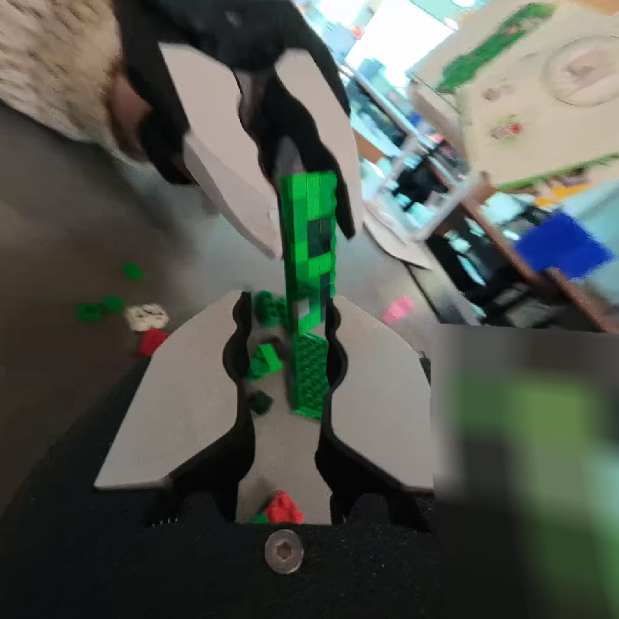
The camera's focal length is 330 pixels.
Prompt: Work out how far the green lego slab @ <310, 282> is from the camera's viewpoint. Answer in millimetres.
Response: 142 mm

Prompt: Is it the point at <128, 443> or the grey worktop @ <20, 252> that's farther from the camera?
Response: the grey worktop @ <20, 252>

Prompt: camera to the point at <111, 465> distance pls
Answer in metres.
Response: 0.061 m

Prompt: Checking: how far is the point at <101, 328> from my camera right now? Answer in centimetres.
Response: 14.6 cm

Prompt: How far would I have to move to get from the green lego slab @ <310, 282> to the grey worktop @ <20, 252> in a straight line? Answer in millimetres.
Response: 132 mm

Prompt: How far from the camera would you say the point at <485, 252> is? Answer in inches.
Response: 68.5 in

